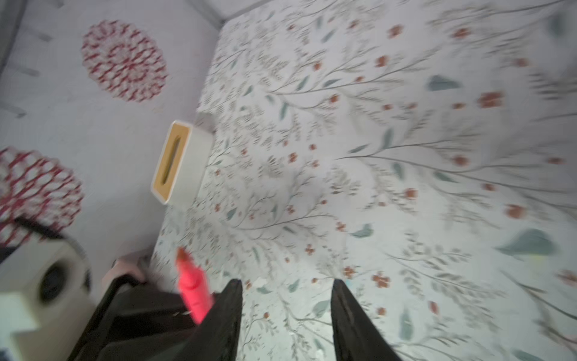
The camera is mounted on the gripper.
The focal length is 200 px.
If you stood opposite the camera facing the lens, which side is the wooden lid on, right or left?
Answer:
Right
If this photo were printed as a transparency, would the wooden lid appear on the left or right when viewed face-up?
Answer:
Left
